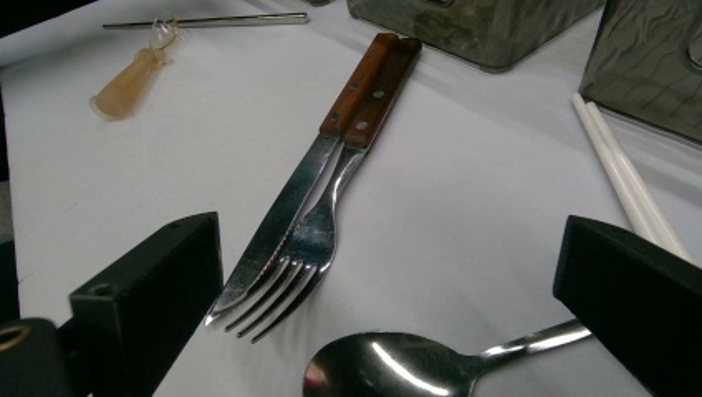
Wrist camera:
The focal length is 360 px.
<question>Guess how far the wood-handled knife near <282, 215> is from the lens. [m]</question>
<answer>0.161 meters</answer>
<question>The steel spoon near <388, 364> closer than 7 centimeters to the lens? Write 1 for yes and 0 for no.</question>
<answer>0</answer>
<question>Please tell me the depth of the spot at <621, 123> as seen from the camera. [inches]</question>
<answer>6.5 inches</answer>
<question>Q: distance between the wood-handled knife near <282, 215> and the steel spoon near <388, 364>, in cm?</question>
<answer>8.0 centimeters</answer>
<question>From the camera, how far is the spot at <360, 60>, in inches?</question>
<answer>9.5 inches</answer>
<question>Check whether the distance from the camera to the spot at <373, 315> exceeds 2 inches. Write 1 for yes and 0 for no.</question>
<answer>1</answer>
